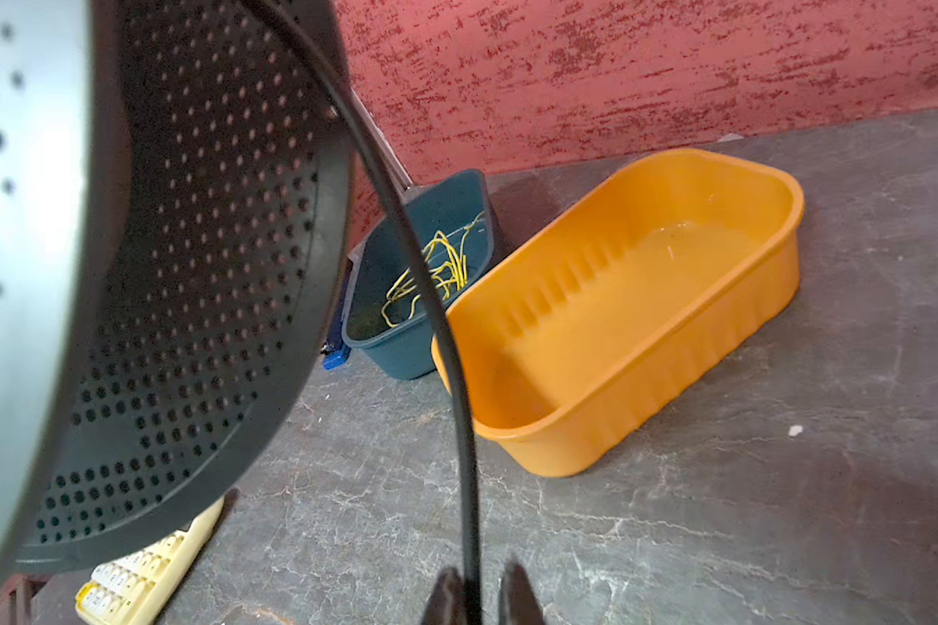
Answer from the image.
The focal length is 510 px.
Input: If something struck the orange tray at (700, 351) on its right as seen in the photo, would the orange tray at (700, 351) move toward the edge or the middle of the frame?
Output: the middle
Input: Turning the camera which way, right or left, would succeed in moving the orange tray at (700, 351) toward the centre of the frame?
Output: right
